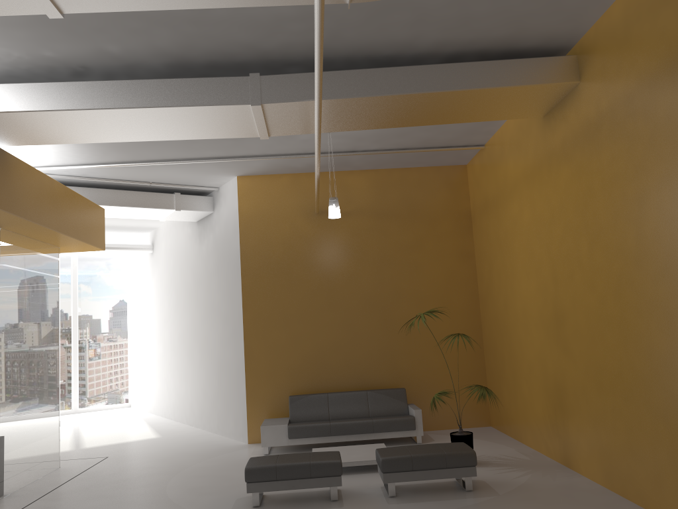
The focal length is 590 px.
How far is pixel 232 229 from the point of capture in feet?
33.9

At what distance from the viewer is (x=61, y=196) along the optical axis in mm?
8048

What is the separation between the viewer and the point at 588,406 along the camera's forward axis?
20.4 feet

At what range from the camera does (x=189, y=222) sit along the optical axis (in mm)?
12279

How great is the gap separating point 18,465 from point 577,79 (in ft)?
26.3

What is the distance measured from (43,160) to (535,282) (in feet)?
23.6

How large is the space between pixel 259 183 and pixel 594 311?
6.06m

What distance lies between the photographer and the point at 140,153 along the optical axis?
8.63m

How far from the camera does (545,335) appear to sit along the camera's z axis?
7.25 meters

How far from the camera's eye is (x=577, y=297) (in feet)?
20.7

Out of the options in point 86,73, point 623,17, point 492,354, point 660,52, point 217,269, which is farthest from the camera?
point 217,269

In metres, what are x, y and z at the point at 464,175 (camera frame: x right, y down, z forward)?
(2.21, -1.38, 10.35)

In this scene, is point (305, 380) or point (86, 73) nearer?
point (86, 73)

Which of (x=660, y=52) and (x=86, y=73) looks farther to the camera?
(x=86, y=73)

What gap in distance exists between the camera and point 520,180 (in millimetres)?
7827

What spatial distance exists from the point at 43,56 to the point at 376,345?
21.3 ft

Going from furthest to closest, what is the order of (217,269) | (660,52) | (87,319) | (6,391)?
(87,319) > (217,269) > (6,391) > (660,52)

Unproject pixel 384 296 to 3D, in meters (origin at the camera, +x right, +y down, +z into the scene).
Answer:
(0.77, 0.72, 10.01)

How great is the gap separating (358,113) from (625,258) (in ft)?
9.87

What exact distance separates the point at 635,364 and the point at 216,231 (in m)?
7.70

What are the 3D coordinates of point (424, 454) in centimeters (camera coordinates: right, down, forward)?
(89, 208, 613)

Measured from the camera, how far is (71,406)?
15.5 meters

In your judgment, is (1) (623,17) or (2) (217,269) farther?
(2) (217,269)
